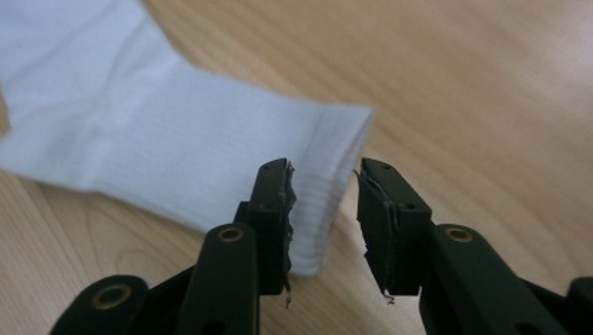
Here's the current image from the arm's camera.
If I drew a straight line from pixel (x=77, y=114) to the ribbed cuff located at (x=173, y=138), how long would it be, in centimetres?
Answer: 5.1 cm.
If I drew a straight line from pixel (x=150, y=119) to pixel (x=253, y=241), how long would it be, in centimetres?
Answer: 11.4 cm.
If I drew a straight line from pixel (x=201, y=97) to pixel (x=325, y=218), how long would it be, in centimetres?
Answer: 9.0 cm.
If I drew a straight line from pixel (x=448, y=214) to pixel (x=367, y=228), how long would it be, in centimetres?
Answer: 6.3 cm.
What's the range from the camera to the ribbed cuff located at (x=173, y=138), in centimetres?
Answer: 15.0 cm.
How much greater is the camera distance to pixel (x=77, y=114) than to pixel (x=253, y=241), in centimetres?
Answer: 8.5 cm.
